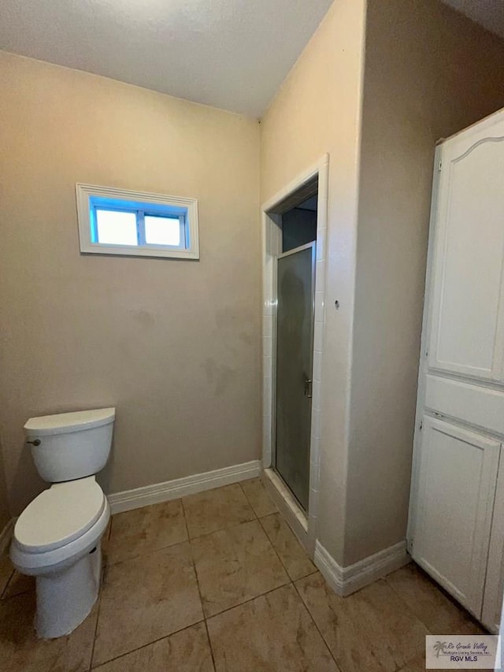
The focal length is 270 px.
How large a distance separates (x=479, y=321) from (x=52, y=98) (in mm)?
2321

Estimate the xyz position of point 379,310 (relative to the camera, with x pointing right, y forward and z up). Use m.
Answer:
(0.56, 1.19, 0.11)

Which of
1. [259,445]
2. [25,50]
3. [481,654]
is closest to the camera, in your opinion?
[481,654]

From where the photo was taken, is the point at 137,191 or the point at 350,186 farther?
the point at 137,191

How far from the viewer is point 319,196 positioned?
128cm

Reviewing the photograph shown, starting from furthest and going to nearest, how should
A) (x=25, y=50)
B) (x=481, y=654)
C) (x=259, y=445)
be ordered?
(x=259, y=445)
(x=25, y=50)
(x=481, y=654)

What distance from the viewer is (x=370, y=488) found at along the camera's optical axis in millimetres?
1288

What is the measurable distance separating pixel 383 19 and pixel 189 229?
1.28 metres

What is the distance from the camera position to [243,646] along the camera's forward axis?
3.57ft

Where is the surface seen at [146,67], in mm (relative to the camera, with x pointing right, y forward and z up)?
(-562, 1457, 1436)

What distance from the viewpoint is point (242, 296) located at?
197 cm

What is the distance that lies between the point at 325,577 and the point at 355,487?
525mm

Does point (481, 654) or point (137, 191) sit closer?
point (481, 654)

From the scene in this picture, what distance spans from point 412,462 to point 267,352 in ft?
3.49

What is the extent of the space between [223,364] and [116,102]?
169 centimetres

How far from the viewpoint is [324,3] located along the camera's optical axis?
1144mm

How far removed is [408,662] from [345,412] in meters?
0.94

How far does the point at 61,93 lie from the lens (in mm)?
1456

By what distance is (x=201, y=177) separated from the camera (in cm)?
177

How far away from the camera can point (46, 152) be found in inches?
57.4

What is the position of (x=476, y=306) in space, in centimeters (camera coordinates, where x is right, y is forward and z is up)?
(88, 107, 11)

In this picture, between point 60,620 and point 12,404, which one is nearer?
point 60,620

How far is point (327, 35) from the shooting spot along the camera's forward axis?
1.20 meters
